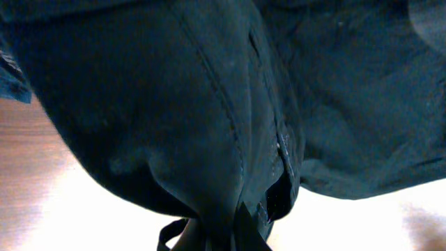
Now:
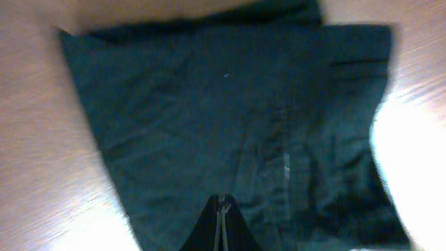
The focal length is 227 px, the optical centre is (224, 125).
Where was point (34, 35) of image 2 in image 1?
out of view
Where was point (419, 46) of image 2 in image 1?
out of view
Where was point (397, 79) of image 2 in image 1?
out of view
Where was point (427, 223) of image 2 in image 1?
out of view
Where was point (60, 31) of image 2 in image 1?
out of view
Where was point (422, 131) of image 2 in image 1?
out of view
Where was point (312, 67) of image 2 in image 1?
out of view
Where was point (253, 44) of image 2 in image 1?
out of view
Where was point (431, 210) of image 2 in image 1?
out of view
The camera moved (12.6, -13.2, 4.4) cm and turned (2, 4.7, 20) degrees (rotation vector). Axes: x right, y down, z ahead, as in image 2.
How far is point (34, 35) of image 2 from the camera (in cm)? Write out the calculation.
Match in image 1: out of view, so can't triangulate
Estimated depth ≈ 19.3 cm
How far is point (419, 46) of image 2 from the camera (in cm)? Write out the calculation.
Match in image 1: out of view, so can't triangulate
Estimated depth ≈ 26.5 cm
